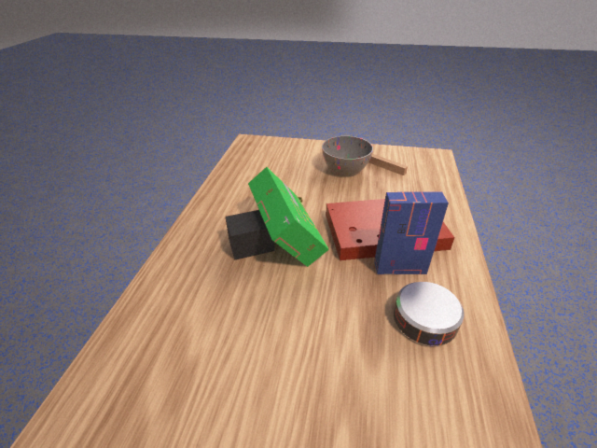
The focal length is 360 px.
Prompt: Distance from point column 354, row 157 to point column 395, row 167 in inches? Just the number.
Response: 3.9

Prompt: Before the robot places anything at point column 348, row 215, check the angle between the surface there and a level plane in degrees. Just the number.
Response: 0

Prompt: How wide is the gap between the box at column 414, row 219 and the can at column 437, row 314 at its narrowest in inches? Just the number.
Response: 1.7

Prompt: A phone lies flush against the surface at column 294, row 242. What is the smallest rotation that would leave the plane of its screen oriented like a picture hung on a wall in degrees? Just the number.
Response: 0

